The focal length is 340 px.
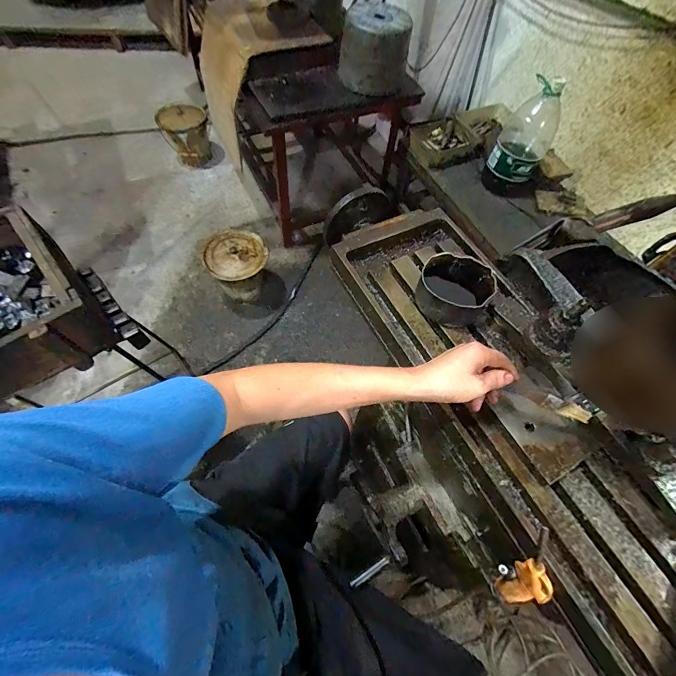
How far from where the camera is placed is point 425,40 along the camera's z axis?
1648 millimetres

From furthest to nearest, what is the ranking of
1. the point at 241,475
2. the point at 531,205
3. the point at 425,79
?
the point at 425,79, the point at 531,205, the point at 241,475

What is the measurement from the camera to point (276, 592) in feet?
1.571

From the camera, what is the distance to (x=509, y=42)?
1549 mm

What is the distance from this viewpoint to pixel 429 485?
1.926 feet

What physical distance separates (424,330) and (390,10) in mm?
1240

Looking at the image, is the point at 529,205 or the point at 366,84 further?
the point at 529,205

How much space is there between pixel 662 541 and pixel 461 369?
32.7 cm

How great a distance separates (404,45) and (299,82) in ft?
1.215

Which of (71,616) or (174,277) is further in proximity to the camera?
(174,277)

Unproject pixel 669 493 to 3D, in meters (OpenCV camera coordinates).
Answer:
(0.383, 0.180, 0.398)

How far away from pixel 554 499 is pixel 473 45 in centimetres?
210.3

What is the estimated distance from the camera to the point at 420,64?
5.704 ft

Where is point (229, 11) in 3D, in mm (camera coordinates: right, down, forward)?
(-415, -1251, 1322)

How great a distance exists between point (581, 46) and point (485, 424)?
1.662m

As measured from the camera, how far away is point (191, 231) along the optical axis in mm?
1785

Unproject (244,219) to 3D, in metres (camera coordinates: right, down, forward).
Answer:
(-0.516, -0.654, 1.897)

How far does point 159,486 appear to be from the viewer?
0.284 m

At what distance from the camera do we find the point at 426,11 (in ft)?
5.091

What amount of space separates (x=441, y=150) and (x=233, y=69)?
38.16 inches

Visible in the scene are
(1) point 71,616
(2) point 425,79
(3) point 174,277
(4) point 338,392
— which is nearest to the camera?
(1) point 71,616

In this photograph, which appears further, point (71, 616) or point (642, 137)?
point (642, 137)

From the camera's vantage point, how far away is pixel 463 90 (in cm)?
186.3
